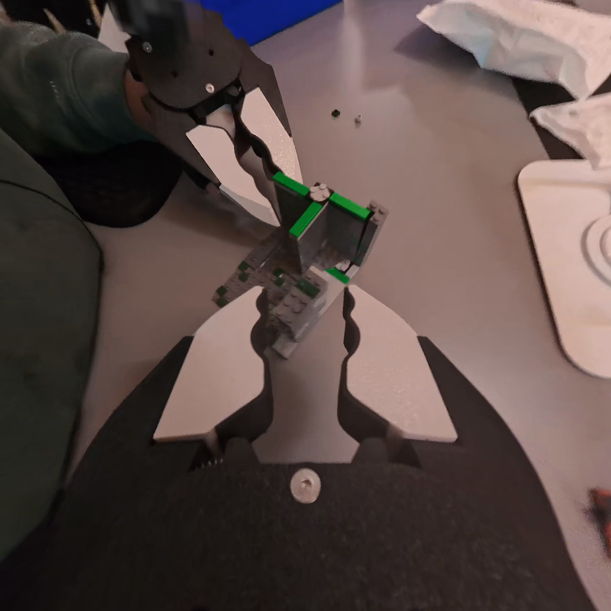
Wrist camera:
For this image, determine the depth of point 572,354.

0.219 meters

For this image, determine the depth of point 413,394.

0.072 meters

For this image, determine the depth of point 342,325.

0.241 meters

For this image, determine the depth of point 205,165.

0.195 meters

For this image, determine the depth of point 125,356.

0.242 meters

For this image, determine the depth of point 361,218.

0.190 meters

